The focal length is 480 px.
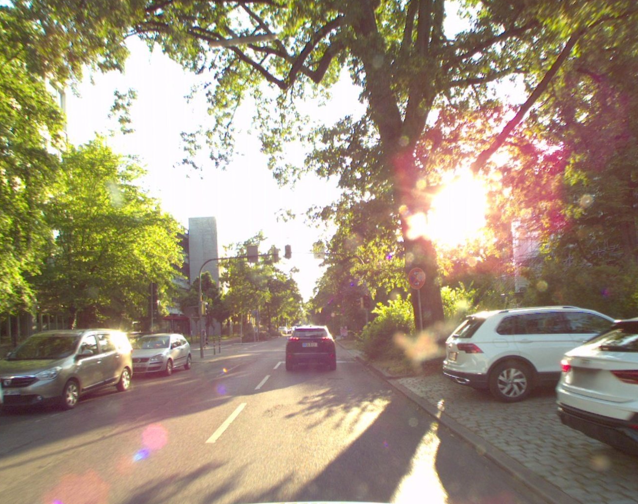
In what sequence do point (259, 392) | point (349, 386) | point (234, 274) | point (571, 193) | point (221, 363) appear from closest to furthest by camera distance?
point (571, 193), point (259, 392), point (349, 386), point (221, 363), point (234, 274)

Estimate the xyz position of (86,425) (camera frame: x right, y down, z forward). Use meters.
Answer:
(-3.97, 2.91, 7.67)

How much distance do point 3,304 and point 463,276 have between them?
45493mm

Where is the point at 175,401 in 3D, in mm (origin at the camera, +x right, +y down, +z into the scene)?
(-3134, 3196, 9892)

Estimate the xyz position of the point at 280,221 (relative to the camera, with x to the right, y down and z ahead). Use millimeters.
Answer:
(-1193, -852, 14691)

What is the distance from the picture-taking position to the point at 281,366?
1841cm

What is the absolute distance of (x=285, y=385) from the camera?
12.2 meters

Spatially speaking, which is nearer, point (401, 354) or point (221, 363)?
point (401, 354)

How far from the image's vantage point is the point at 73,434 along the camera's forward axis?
6927 mm

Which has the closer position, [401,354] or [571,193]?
[571,193]

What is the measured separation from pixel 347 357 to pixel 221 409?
621 inches

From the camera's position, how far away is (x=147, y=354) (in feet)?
51.6

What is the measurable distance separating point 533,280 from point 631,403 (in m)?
11.3

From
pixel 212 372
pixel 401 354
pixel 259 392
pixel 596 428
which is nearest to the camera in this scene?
pixel 596 428

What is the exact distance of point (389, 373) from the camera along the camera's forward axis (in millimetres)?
13595

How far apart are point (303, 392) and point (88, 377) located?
15.9ft

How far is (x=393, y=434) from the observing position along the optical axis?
21.2 ft

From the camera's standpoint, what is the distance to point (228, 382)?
43.3 ft

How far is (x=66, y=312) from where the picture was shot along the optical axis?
2429cm

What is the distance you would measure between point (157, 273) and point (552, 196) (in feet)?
61.1

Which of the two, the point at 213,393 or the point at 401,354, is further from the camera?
the point at 401,354

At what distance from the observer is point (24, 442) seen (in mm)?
6580

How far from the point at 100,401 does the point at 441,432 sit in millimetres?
7906
